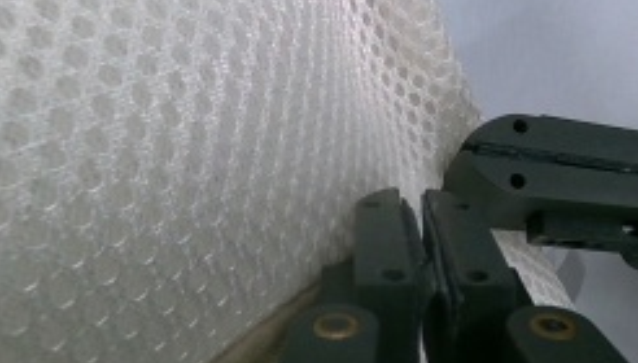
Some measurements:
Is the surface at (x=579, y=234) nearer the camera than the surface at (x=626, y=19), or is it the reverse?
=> The surface at (x=579, y=234)
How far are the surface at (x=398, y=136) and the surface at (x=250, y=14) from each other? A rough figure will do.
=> 0.04 meters
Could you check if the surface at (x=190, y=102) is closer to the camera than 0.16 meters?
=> Yes
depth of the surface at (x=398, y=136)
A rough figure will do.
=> 0.12 meters
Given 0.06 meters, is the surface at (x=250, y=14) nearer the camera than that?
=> No
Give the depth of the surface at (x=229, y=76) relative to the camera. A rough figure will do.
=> 0.10 meters
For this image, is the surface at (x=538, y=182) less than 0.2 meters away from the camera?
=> Yes
